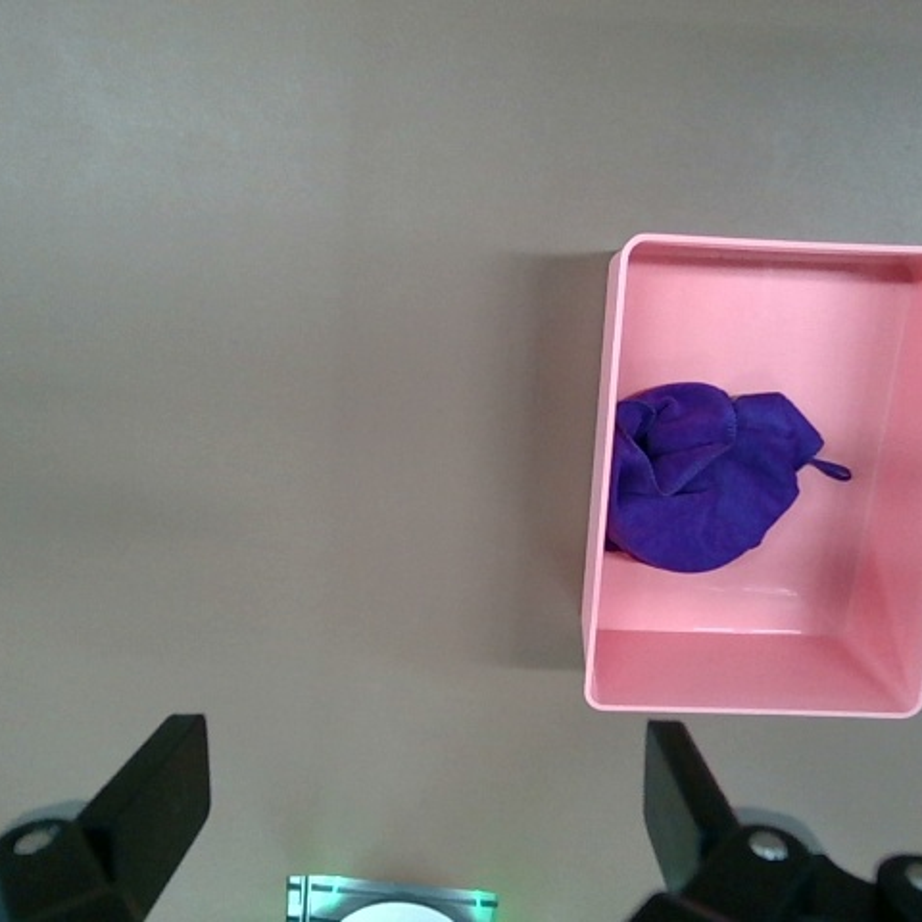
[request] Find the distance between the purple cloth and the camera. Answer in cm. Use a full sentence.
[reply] From the viewpoint of this photo, the purple cloth is 52.9 centimeters away.
